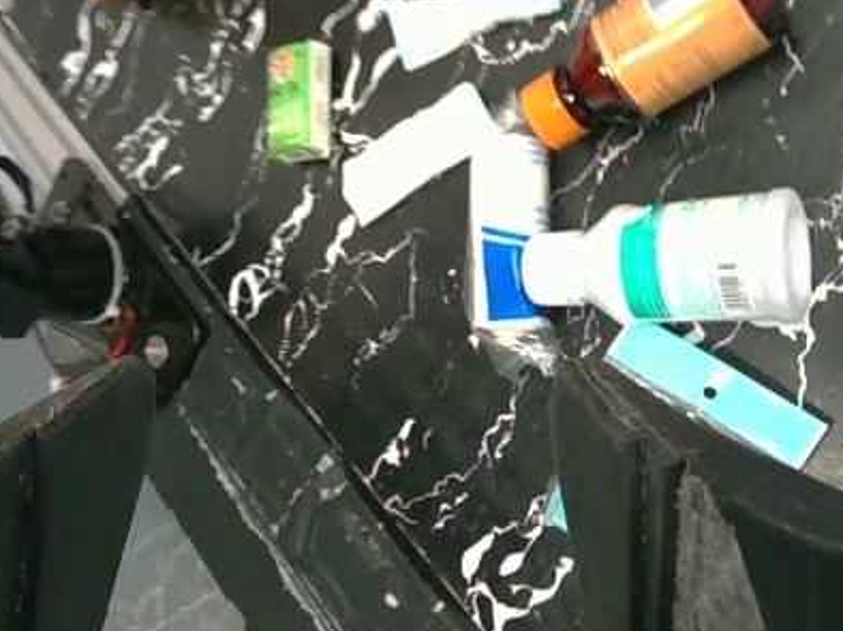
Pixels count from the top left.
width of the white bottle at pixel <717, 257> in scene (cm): 4.0
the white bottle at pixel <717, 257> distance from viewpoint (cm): 27.8
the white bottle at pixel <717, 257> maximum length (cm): 10.3
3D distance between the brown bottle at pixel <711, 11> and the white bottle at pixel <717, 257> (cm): 8.4
